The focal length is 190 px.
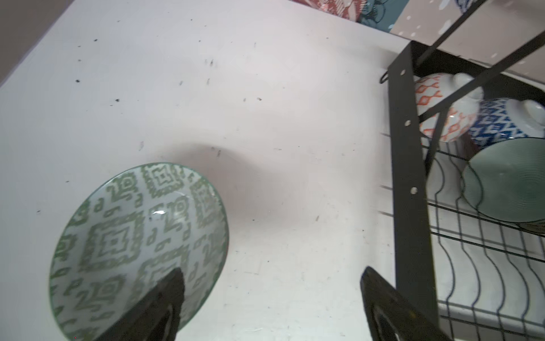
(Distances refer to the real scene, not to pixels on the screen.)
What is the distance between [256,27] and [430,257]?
419 mm

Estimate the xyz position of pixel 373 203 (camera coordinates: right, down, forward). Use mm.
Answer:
(152, 51, 283)

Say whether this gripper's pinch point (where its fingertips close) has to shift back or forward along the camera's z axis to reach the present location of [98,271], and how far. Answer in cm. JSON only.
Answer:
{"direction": "forward", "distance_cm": 5.0}

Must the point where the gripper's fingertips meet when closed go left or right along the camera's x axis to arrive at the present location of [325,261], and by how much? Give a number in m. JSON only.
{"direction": "right", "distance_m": 0.069}

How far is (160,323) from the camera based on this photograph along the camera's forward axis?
0.077m

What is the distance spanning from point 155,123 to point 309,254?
0.264m

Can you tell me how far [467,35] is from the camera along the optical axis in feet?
1.487

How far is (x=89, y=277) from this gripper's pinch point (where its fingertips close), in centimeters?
14.2

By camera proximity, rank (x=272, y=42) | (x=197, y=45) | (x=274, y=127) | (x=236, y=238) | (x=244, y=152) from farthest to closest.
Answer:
1. (x=272, y=42)
2. (x=197, y=45)
3. (x=274, y=127)
4. (x=244, y=152)
5. (x=236, y=238)

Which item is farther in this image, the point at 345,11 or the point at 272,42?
the point at 345,11

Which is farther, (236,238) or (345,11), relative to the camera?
(345,11)

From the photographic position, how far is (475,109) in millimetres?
284

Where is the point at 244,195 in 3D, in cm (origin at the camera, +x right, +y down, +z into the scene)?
(-3.5, 3.5, 25.3)

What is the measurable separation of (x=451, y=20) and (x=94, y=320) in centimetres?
73.5

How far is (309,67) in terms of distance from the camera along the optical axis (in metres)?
0.353

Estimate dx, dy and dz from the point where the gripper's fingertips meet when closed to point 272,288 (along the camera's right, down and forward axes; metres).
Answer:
(0.002, 0.082, 0.127)

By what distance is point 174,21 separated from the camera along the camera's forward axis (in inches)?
13.09

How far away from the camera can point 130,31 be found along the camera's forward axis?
30.8cm

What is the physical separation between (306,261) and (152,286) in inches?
6.50

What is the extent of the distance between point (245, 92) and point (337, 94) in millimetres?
165

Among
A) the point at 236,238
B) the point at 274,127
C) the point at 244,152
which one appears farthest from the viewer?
the point at 274,127

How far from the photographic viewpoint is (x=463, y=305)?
25.0 cm

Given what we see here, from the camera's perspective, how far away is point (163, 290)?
0.078 meters

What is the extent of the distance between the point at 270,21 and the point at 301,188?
31.9 centimetres

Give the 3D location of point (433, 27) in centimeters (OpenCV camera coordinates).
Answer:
(38.4, -30.8, 45.0)

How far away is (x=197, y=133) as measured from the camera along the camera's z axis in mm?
270
